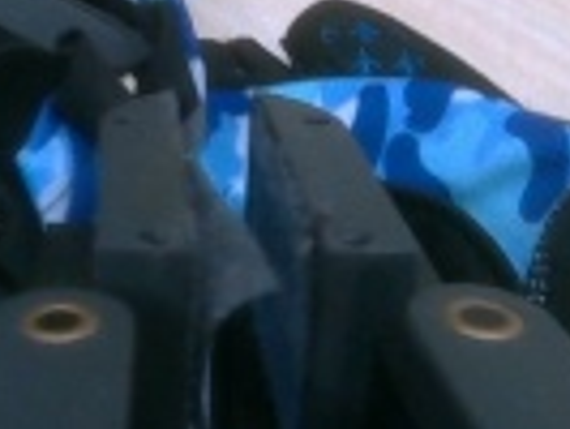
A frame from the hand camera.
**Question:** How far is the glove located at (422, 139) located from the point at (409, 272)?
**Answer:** ~5.3 cm

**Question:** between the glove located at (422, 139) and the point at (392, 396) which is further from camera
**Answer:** Looks like the glove located at (422, 139).

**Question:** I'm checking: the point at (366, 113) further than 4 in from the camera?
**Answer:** yep

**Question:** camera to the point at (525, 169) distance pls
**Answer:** About 11.3 cm from the camera.

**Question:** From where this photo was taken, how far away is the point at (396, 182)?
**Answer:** Maybe 11.7 cm.

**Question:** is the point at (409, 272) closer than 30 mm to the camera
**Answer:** nope

